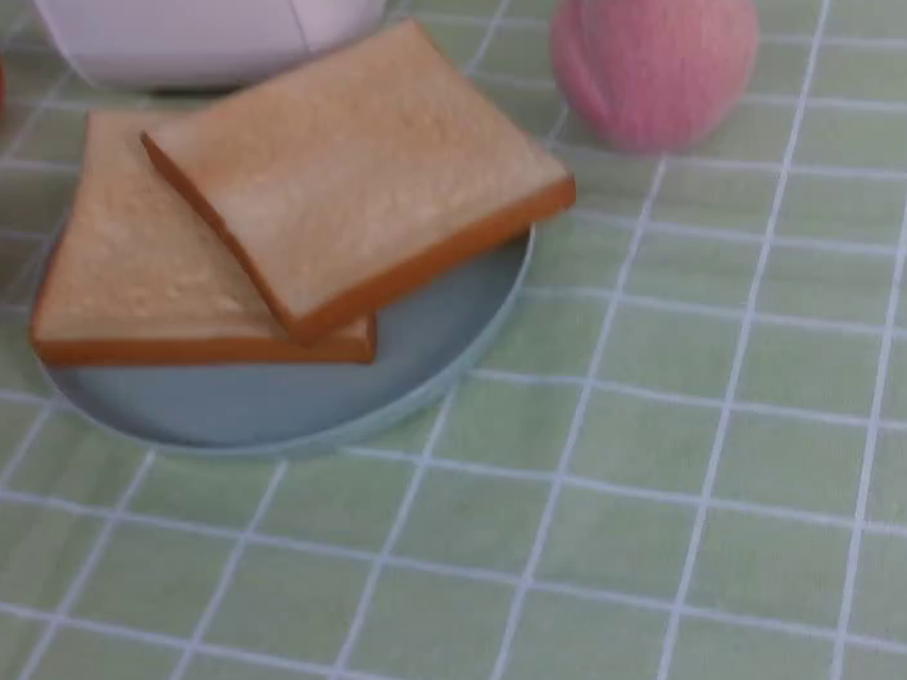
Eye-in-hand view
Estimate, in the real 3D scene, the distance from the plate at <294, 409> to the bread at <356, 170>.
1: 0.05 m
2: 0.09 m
2: 0.09 m
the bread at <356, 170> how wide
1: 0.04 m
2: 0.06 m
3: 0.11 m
3: 0.11 m
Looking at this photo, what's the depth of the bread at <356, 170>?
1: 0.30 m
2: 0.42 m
2: 0.42 m
